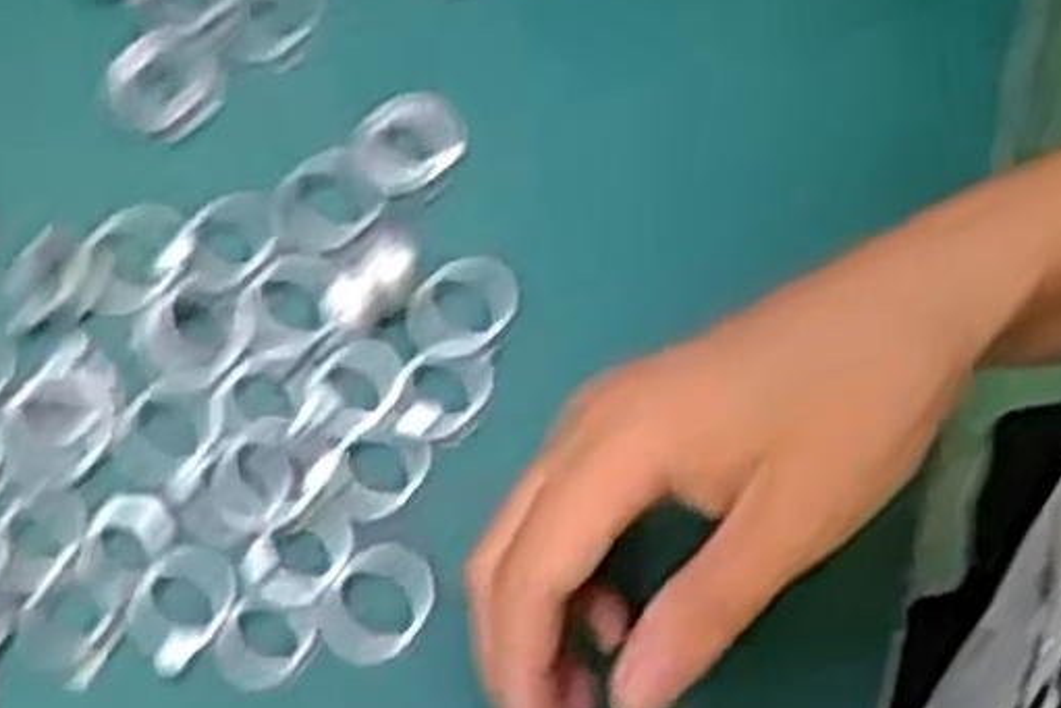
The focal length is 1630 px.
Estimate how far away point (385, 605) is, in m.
0.408
